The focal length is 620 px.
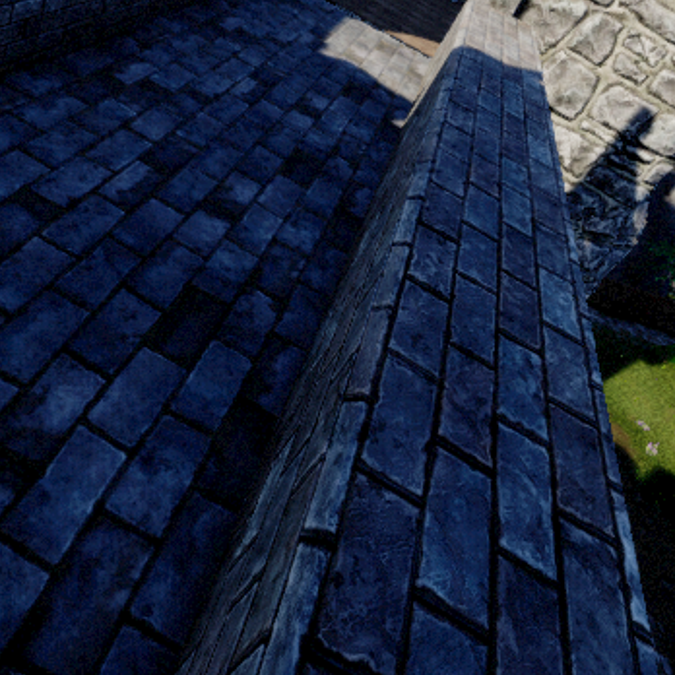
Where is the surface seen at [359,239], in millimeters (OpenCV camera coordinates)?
(137, -661, 4059)

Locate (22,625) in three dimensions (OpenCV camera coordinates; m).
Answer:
(-1.01, 0.89, 2.07)

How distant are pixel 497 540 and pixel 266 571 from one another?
611 mm

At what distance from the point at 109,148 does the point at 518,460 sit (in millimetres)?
3106

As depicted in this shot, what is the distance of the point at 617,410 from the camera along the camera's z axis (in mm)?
23718

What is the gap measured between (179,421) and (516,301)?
1.54 meters

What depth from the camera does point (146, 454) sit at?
2610 millimetres

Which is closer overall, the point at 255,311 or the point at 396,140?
the point at 255,311

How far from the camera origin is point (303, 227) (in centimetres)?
422

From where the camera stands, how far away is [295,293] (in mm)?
3727

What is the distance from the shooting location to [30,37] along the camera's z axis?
3769 millimetres

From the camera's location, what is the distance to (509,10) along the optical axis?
25.4ft

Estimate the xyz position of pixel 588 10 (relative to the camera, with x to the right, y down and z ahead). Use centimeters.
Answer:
(324, -423, 774)

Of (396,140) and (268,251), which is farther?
(396,140)

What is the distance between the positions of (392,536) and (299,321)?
6.74ft

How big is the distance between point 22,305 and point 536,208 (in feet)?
9.00

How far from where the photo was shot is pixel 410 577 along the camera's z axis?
1589mm

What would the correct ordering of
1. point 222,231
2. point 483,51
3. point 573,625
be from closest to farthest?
point 573,625, point 222,231, point 483,51

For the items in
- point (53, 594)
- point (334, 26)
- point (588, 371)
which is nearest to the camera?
point (53, 594)

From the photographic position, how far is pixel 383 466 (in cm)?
176

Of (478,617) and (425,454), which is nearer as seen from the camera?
(478,617)

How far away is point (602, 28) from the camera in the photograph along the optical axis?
785cm

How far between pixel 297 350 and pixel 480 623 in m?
2.00
